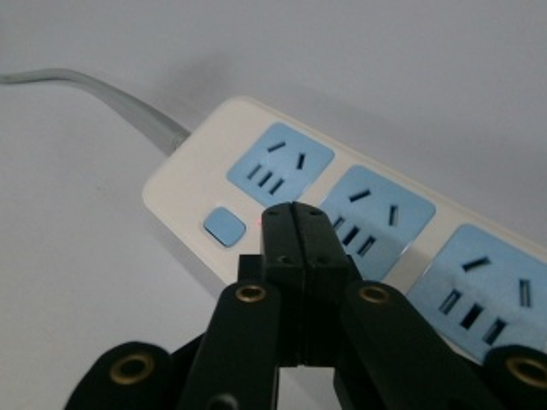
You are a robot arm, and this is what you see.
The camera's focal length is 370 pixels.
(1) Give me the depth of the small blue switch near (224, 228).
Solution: 5.7 inches
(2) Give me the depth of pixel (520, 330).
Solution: 4.0 inches
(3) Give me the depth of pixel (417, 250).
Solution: 4.7 inches
